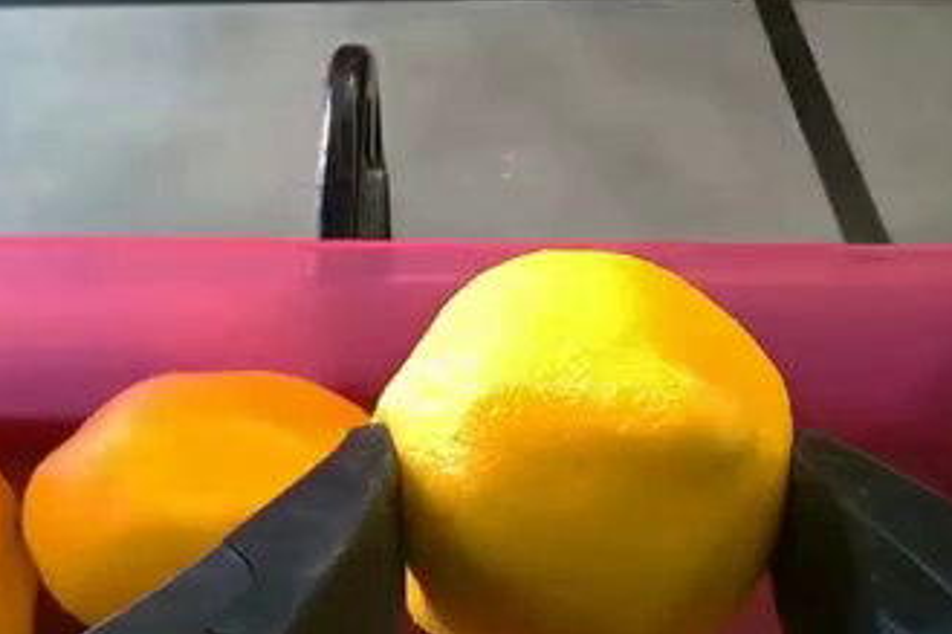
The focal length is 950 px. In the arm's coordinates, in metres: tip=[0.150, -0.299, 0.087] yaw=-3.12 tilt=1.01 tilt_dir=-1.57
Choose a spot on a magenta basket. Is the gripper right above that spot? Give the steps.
Magenta basket: at (936, 372)
Where the gripper would land: (606, 465)
Error right in the image ≈ 0.078 m
Error up in the image ≈ 0.055 m
Image right, in the arm's axes = (cos(yaw), sin(yaw)) = (cos(-3.12), sin(-3.12)) = (-1.000, -0.022)
Image up, in the arm's axes = (-sin(yaw), cos(yaw)) = (0.022, -1.000)
Move = error right × image right + error up × image up = 0.078 × (-1.000, -0.022) + 0.055 × (0.022, -1.000) = (-0.077, -0.057) m
New position = tip + move = (0.150, -0.299) + (-0.077, -0.057) = (0.073, -0.356) m
Distance to move = √((-0.077)² + (-0.057)²) = 0.096 m
Lined up (within 0.02 m)? 0.096 ≥ 0.02, so no
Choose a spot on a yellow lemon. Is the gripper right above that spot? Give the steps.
Yellow lemon: at (583, 470)
Where the gripper would land: (606, 465)
Error right in the image ≈ -0.005 m
Error up in the image ≈ -0.009 m
Image right, in the arm's axes = (cos(yaw), sin(yaw)) = (cos(-3.12), sin(-3.12)) = (-1.000, -0.022)
Image up, in the arm's axes = (-sin(yaw), cos(yaw)) = (0.022, -1.000)
Move = error right × image right + error up × image up = -0.005 × (-1.000, -0.022) + (-0.009) × (0.022, -1.000) = (0.005, 0.009) m
New position = tip + move = (0.150, -0.299) + (0.005, 0.009) = (0.155, -0.290) m
Distance to move = √(0.005² + 0.009²) = 0.010 m
Lined up (within 0.02 m)? 0.010 < 0.02, so yes
